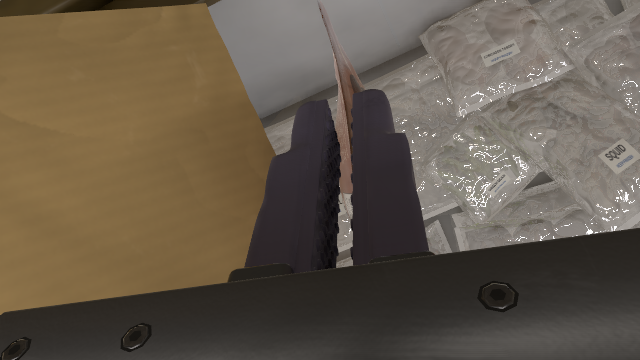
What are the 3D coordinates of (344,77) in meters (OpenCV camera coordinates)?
(0.010, -0.040, 0.180)

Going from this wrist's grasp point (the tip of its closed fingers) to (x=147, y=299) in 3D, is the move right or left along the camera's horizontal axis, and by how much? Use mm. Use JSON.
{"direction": "left", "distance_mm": 36}

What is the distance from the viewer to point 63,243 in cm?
19.2

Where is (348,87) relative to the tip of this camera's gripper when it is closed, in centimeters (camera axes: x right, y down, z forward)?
(0.3, -1.8, 3.5)

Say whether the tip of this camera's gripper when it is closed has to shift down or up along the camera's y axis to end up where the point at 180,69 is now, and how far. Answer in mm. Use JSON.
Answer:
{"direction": "up", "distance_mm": 40}

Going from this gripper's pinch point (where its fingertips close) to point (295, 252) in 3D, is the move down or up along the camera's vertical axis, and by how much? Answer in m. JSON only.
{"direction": "down", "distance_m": 0.033}

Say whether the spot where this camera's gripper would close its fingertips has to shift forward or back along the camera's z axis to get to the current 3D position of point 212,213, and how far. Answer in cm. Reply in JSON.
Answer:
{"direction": "forward", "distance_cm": 7.4}

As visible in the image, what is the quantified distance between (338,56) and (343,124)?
46 mm

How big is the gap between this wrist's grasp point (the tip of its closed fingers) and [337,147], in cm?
1.1

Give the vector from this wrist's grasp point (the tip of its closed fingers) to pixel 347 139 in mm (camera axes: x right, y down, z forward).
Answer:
(4, 1, 59)

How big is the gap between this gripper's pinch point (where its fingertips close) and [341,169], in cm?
10.1

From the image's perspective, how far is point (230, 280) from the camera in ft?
0.279

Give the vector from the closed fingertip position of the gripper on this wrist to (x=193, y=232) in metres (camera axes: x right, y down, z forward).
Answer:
(-0.068, 0.044, 0.066)

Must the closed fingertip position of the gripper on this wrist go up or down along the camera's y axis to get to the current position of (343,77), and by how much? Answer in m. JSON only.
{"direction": "up", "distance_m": 0.020}

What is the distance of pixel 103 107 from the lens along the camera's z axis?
22.0 cm

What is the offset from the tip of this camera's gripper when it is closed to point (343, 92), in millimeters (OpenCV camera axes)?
(0, -14, 23)

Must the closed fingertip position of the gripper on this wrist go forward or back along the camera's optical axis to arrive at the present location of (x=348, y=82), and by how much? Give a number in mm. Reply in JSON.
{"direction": "forward", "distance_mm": 37}

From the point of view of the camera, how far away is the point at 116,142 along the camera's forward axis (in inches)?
8.54
